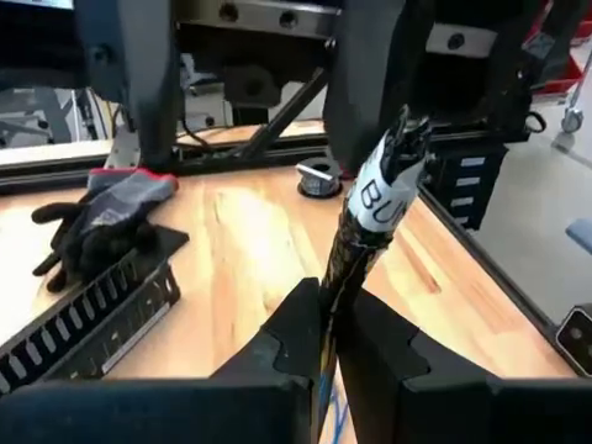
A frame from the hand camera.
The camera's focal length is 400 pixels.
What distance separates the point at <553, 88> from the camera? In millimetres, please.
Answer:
Looks like 2524 millimetres.
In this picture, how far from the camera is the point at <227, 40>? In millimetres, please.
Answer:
137 millimetres from the camera.
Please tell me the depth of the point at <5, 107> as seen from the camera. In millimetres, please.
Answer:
It's about 2354 millimetres away.
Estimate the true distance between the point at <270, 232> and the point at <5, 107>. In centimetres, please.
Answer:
About 261.0 centimetres apart.
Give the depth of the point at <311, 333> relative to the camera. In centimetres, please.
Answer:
About 7.3 centimetres from the camera.
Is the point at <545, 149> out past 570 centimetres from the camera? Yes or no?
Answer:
No.
